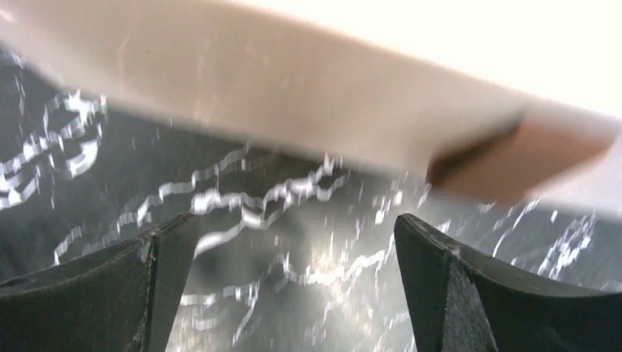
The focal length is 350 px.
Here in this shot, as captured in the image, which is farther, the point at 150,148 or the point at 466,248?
the point at 150,148

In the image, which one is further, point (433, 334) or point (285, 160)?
point (285, 160)

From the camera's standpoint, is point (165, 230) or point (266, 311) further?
point (266, 311)

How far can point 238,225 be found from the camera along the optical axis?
0.833ft

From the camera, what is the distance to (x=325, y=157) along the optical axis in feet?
0.903

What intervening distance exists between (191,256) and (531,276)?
0.119 meters

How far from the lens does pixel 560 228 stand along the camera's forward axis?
0.304 meters

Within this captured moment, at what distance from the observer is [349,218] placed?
0.270m

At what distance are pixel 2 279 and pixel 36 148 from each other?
0.086 metres

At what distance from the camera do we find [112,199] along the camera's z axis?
0.792 ft

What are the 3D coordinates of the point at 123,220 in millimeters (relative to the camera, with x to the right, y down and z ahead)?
(-128, 30, 240)

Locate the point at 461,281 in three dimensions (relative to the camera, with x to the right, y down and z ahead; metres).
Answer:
(0.037, 0.026, 0.085)

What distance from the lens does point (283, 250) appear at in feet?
0.841

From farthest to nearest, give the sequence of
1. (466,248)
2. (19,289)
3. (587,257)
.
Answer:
1. (587,257)
2. (466,248)
3. (19,289)

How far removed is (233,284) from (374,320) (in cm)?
10.7

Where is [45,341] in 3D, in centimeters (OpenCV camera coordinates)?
(-4.9, 3.1, 6.4)

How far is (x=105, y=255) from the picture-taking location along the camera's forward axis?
0.095m

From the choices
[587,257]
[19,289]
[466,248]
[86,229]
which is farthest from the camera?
[587,257]

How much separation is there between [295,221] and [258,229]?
0.027 m

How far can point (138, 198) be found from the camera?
24.5 centimetres

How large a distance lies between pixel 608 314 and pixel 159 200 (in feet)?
0.814

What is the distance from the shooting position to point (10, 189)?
230mm

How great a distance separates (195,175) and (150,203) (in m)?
0.036
